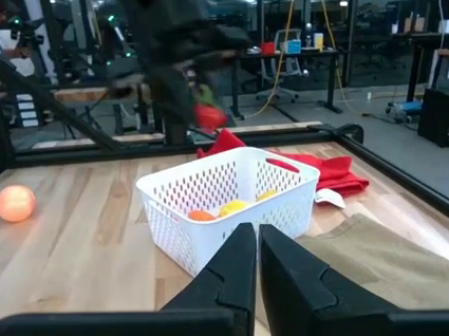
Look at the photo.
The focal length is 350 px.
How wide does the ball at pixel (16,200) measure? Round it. 5 centimetres
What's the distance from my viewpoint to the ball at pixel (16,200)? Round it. 50 centimetres
